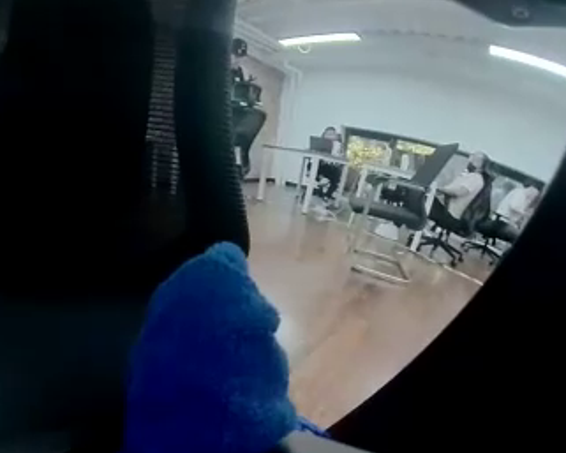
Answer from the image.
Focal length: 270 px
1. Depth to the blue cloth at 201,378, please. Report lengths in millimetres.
Approx. 67 mm
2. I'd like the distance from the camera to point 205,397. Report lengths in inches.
Approx. 2.5 in
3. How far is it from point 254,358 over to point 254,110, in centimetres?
Approx. 243.8 cm
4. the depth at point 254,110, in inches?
Approx. 89.8 in
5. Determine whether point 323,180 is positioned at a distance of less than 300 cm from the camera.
No
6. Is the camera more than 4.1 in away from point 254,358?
No
